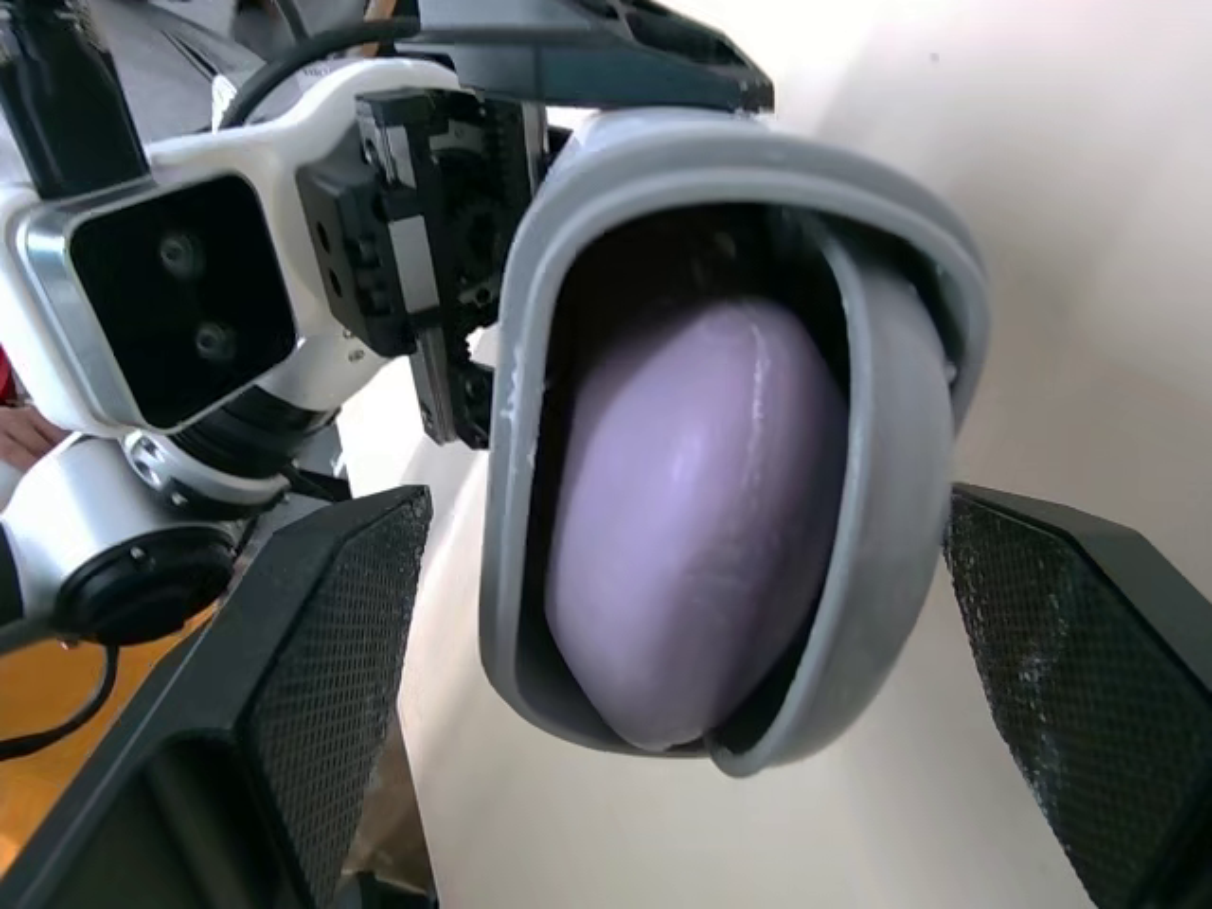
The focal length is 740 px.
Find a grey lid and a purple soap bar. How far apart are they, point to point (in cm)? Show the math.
Grey lid: pixel (633, 165), depth ≈ 6.8 cm
Purple soap bar: pixel (705, 468), depth ≈ 6.4 cm
Gap in the image plane ≈ 2.9 cm
Depth gap = 6.8 - 6.4 = 0.4 cm
Straight-line distance = √(gap in the image plane² + depth gap²) = √(2.9² + 0.4²) = 2.9 cm
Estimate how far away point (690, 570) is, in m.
0.06
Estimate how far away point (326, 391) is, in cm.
25.6
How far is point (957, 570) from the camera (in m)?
0.09
